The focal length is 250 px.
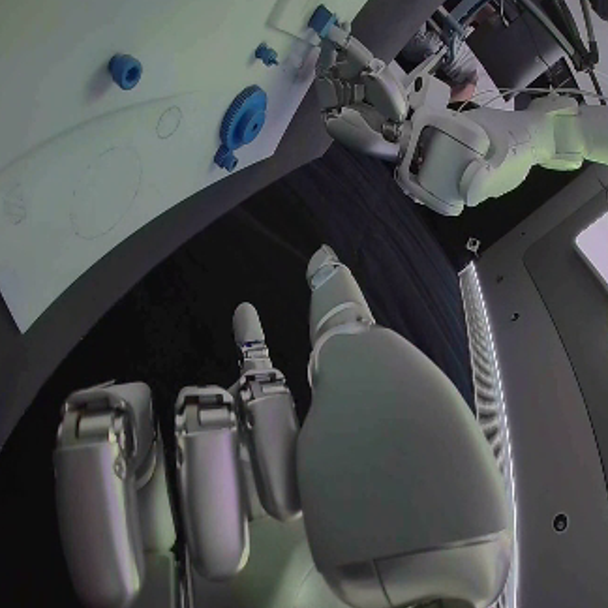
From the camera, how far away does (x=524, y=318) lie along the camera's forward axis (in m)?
1.727

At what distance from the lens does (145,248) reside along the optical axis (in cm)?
27.7

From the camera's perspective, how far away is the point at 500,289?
2131mm

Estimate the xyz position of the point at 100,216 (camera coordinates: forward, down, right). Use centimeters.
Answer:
(16.2, -6.2, -15.8)

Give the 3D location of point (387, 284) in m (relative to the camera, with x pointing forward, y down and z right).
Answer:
(1.306, -0.092, 0.440)

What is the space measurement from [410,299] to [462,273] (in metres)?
1.802

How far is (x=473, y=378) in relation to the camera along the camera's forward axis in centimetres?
181.7

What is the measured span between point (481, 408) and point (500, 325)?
0.760 meters

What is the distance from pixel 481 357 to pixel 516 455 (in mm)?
813

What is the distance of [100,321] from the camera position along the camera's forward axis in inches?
9.71

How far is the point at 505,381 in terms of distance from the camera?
1.643 m

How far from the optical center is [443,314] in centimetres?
182.7

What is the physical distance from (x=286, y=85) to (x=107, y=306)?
0.990 feet

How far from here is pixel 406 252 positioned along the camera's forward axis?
5.593 ft

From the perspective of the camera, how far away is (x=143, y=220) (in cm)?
22.1

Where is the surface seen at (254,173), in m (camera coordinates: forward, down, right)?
(0.438, -0.189, -0.089)

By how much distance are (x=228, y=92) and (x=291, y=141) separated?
289mm

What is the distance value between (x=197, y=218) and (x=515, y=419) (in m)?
2.178
